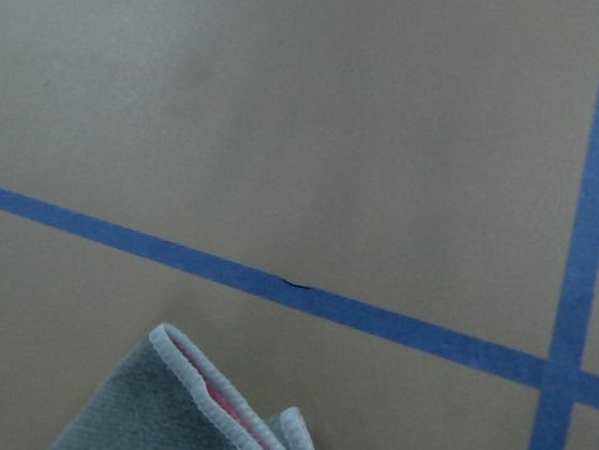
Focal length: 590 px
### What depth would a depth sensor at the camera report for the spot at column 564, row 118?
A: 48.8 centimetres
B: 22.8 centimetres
B

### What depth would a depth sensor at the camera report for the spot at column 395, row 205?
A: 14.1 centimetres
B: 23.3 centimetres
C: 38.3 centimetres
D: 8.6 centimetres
B

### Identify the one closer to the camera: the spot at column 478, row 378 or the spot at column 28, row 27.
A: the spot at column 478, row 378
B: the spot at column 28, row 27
A

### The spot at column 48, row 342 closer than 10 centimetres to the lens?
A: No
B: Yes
A

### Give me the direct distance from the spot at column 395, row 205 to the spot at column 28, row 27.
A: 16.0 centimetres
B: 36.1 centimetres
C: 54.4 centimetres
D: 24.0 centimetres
D

